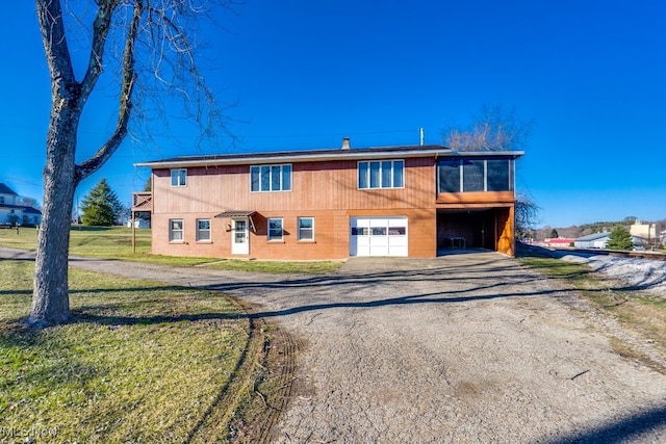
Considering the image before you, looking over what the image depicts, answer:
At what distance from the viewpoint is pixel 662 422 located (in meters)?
2.51

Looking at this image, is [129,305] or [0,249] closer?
[129,305]

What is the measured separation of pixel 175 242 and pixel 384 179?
37.5 ft

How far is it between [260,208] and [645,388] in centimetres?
1546

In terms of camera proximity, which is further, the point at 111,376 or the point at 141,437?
the point at 111,376

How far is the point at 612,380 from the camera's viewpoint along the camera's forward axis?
3.22 metres

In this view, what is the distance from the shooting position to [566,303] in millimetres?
6492

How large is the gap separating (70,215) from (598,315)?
8.28 m

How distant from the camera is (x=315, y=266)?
501 inches

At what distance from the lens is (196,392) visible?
2.90m

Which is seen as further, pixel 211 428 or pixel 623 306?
pixel 623 306

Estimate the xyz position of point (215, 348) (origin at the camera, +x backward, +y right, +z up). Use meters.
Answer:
(-3.92, -1.37, -1.49)

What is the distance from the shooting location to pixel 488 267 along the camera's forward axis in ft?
38.6

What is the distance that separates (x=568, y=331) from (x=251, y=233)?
14.3 meters

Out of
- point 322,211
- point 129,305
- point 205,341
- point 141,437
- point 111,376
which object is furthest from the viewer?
point 322,211

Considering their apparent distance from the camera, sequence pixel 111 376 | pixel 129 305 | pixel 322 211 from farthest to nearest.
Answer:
pixel 322 211
pixel 129 305
pixel 111 376

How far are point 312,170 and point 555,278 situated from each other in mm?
10912

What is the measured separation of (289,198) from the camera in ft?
54.6

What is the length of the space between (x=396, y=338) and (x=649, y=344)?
3.10 metres

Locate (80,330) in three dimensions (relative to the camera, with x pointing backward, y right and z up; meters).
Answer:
(-4.37, -3.29, -1.41)

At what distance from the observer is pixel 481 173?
15094 millimetres

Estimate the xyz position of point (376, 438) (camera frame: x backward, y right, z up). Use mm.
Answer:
(-2350, 303, -1518)

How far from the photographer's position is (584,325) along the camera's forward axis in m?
5.03
